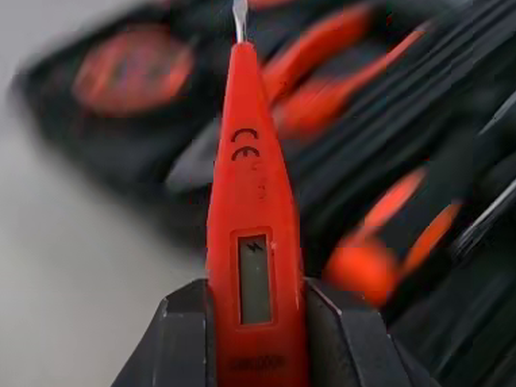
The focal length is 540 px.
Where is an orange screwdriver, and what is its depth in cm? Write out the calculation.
Position in the image: (253, 283)
Edges: (209, 281), (303, 277)
Apparent size = √((303 - 209)² + (281 - 277)²) = 94 px
Real size ≈ 1.6 cm
Distance = focal length · real size / apparent size = 540 · 1.6 / 94 = 9.2 cm
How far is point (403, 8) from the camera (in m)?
0.233
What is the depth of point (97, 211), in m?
0.197
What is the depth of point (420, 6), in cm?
23.3
